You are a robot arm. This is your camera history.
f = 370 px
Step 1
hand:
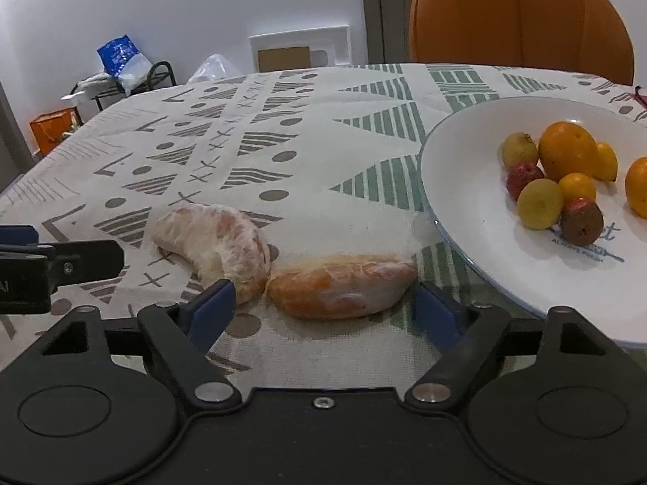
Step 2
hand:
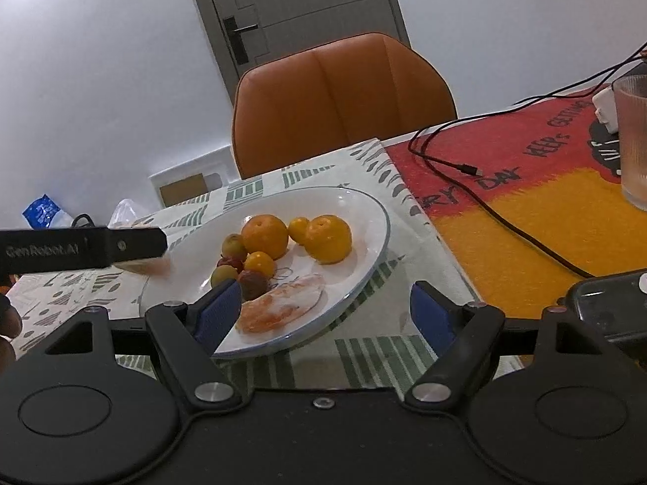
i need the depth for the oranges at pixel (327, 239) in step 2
About 11.0 inches.
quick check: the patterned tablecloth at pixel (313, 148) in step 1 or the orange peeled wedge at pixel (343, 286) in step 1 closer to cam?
The orange peeled wedge.
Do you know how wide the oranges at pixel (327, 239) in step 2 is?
About 1.6 inches.
